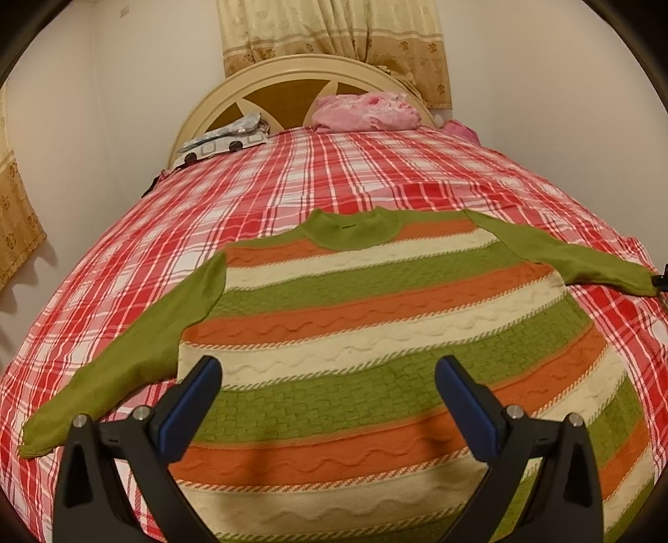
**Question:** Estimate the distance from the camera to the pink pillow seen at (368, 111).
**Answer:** Approximately 41.6 inches.

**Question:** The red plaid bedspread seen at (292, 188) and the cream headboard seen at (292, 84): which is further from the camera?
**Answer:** I'd go with the cream headboard.

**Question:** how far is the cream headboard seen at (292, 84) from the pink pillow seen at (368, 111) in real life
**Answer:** Somewhere around 23.1 inches.

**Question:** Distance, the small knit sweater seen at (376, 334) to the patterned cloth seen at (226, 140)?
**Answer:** Roughly 55.7 inches in a straight line.

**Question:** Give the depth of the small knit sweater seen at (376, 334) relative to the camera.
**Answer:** That's 8.1 inches.

